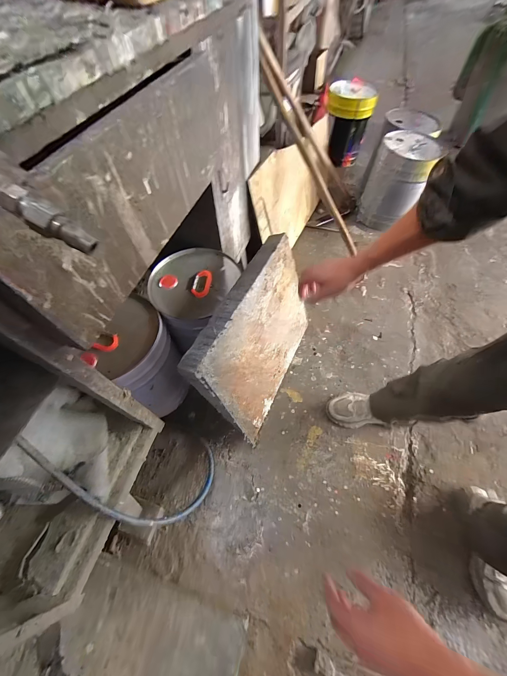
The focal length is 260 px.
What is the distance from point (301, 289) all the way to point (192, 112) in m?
0.366

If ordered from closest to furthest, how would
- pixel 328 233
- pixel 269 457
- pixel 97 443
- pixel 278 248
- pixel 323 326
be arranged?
pixel 97 443 → pixel 278 248 → pixel 269 457 → pixel 323 326 → pixel 328 233

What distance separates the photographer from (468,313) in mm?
1077

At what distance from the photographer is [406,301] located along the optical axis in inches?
43.95

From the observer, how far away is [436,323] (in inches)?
41.68

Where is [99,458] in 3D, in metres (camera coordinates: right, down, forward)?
(-0.337, 0.264, 0.577)

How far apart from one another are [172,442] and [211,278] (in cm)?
52.1

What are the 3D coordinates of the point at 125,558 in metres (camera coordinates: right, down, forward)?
(-0.325, 0.559, 0.670)

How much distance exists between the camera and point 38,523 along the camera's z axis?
1.706 feet

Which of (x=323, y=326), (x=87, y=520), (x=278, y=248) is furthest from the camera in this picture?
(x=323, y=326)

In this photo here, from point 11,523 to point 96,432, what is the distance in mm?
207

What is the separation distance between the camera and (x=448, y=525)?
0.728 meters

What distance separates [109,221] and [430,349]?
1.101m

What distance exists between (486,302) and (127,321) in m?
1.356

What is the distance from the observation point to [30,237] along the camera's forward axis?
0.796 ft

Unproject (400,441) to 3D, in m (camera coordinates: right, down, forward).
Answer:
(0.474, 0.332, 0.851)

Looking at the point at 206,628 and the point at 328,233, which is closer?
the point at 206,628

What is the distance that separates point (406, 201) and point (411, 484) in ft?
3.792

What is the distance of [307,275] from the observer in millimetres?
524

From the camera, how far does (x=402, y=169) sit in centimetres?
108.9

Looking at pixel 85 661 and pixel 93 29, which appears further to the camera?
pixel 85 661

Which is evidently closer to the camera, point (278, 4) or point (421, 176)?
point (278, 4)

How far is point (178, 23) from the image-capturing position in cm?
38.5
